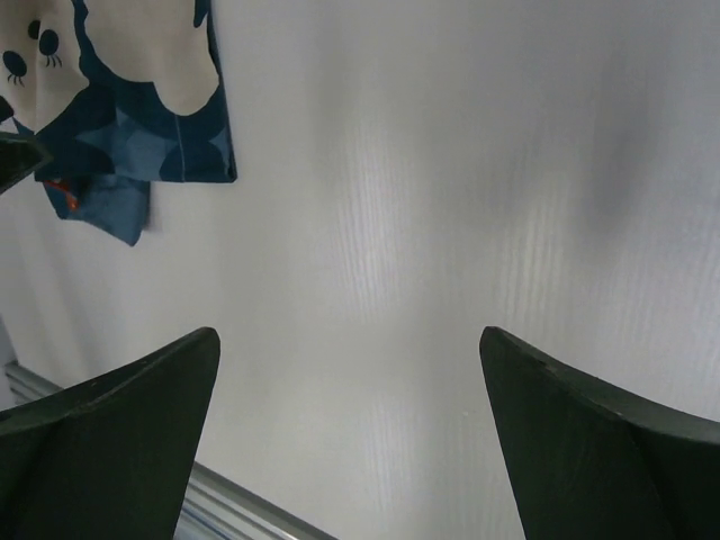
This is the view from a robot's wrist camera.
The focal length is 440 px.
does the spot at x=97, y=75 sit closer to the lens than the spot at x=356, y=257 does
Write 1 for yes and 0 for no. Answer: 0
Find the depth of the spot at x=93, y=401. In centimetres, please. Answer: 8.4 cm
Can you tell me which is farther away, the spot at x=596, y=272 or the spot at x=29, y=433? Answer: The spot at x=596, y=272
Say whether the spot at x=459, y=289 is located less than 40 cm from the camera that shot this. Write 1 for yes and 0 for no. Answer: 1
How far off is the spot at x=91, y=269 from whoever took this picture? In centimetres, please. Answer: 42.9 cm
